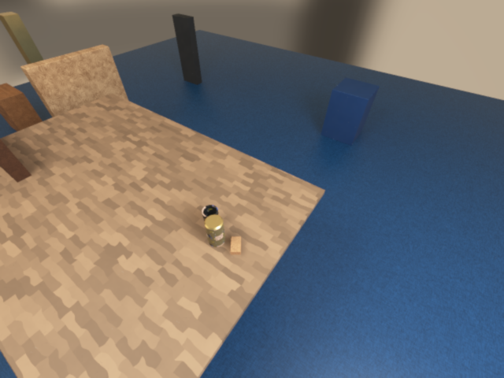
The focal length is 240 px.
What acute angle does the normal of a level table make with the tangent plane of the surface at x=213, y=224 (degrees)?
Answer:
88
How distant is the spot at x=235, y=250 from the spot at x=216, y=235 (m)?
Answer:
0.090
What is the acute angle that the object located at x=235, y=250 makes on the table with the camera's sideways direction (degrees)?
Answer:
90
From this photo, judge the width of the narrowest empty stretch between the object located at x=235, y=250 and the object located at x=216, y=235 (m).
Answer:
0.023
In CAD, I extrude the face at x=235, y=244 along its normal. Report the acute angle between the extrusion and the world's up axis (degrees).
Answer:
0
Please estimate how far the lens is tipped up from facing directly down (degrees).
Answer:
44
